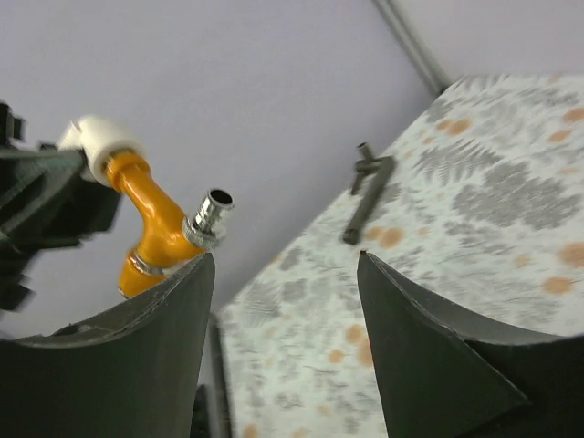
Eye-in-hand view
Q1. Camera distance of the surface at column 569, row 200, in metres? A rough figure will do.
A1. About 0.39m

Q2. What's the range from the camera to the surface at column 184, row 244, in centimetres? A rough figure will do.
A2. About 20cm

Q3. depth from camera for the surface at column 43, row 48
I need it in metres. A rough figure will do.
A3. About 0.58m

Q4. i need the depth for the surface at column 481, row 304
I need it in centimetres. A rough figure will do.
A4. About 38cm

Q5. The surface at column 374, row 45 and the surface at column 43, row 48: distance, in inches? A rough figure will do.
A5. About 23in

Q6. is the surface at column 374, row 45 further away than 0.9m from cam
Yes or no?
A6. No

